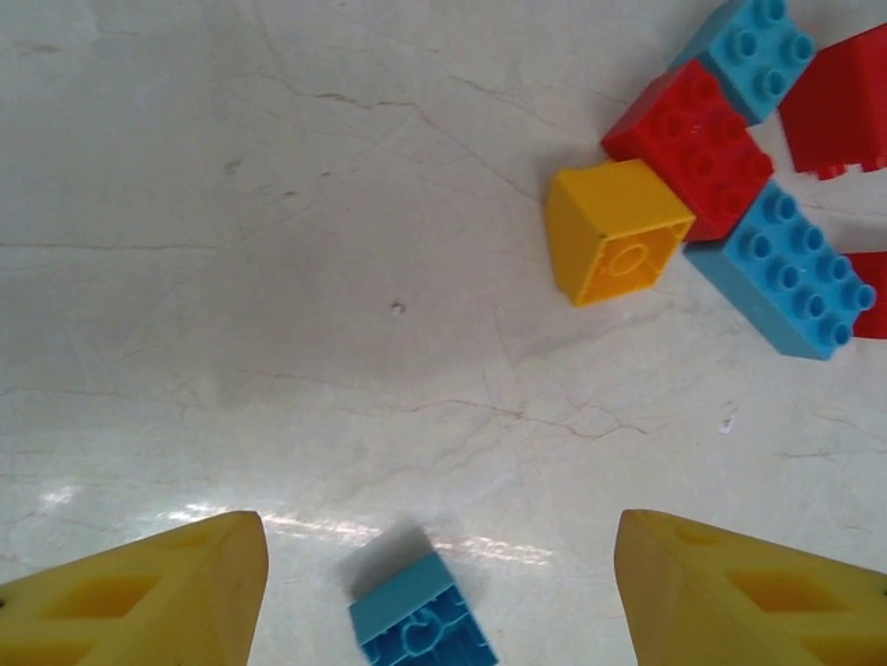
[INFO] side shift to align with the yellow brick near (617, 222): 5.1 cm to the right
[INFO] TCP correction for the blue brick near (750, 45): 9.9 cm to the right, then 8.0 cm up
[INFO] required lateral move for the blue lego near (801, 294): Right
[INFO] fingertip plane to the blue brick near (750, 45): 12.5 cm
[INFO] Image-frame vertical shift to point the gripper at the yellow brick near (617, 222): Up
